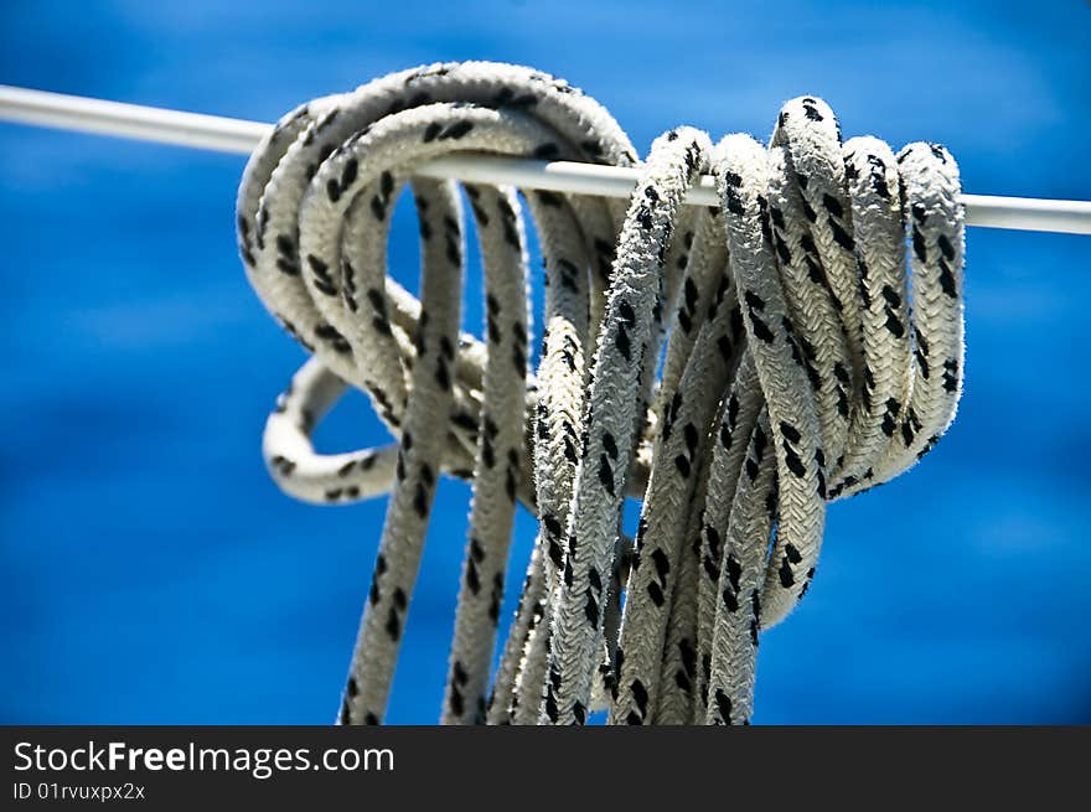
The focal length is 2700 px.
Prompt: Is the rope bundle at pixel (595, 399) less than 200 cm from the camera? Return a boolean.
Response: true

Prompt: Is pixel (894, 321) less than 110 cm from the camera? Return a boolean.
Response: true

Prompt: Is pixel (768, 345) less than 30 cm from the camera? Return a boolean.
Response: false

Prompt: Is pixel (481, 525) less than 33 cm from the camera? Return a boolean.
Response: false

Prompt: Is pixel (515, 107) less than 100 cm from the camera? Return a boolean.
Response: true

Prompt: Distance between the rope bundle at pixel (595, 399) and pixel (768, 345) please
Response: 1.7 in

